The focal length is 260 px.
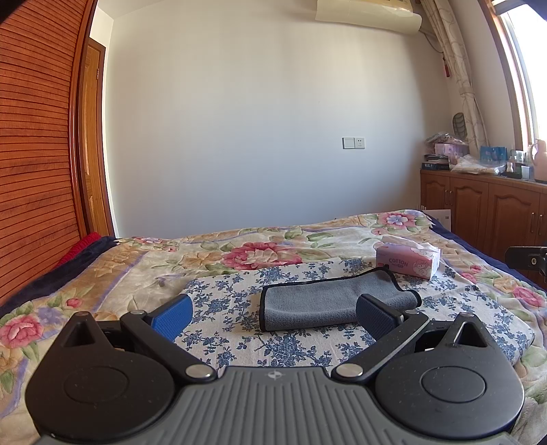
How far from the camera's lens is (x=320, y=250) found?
0.864 m

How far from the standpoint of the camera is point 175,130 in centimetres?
164.4

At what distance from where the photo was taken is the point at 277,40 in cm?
149.6

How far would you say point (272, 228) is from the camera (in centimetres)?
111.0

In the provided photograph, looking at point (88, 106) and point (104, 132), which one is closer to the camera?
point (88, 106)

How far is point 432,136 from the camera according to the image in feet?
5.572

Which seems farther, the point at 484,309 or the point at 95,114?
the point at 95,114

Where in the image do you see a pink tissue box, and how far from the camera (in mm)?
(407, 262), 551 mm

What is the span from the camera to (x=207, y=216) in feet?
6.005

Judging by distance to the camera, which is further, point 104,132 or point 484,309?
point 104,132

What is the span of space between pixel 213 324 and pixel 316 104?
1696mm

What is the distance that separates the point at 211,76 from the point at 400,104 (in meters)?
1.477

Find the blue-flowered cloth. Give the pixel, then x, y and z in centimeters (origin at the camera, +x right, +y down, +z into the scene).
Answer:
(222, 298), at (-11.8, 13.6, 54.5)

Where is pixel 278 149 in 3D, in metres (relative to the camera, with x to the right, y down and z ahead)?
(0.017, -0.616, 1.730)

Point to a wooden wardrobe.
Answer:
[34, 154]

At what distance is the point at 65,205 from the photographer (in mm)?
711

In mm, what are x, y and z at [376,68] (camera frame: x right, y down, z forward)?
(797, -1328, 1572)

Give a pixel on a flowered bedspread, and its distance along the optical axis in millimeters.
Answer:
(256, 250), 910 millimeters

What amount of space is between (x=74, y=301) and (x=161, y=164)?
1.446 metres

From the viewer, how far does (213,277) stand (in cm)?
66.4

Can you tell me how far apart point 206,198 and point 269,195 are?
0.459 metres
